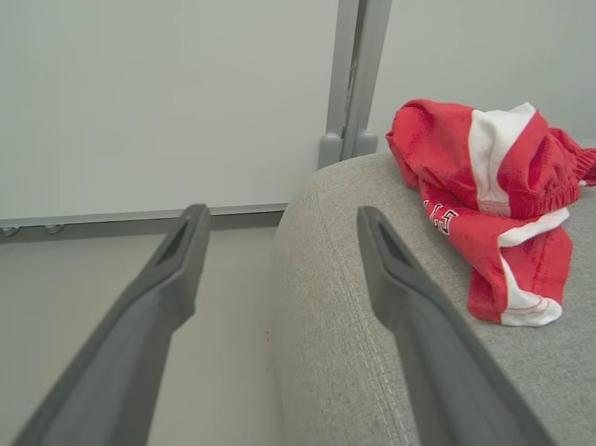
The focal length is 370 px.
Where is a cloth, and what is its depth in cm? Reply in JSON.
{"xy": [497, 169], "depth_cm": 25.3}
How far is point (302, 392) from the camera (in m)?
0.30
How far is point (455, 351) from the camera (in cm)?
6.4
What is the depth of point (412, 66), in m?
0.65
